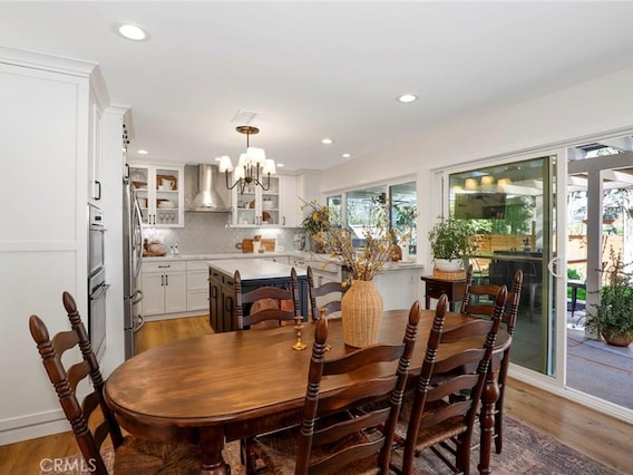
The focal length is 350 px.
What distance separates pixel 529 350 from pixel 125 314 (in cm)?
367

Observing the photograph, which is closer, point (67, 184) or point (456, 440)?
point (456, 440)

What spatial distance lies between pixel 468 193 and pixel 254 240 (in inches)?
152

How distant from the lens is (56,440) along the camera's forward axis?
2319mm

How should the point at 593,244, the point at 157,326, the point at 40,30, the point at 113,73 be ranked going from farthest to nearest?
the point at 157,326, the point at 593,244, the point at 113,73, the point at 40,30

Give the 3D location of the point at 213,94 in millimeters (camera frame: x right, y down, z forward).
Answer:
(-844, -1174, 2922)

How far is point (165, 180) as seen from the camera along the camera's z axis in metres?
5.76

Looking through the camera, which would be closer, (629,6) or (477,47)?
(629,6)

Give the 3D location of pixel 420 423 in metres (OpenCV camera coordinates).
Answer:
(0.43, 0.77, 1.47)

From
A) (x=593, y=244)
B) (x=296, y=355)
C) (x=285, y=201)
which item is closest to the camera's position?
(x=296, y=355)

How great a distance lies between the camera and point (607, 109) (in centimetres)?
253

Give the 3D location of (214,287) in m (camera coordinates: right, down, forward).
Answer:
(-1.28, 0.62, 4.47)

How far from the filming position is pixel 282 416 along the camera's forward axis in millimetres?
1249

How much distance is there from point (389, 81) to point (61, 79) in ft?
7.45

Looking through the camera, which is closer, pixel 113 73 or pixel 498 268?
pixel 113 73

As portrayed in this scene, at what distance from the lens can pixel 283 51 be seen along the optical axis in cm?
224

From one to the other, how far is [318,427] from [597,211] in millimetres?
4264

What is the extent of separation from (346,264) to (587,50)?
2.05m

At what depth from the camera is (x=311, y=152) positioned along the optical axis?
16.6ft

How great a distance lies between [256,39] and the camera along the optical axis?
6.90 ft

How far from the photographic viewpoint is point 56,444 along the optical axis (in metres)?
2.28

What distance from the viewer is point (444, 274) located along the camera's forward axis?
355cm

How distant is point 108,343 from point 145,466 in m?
2.12
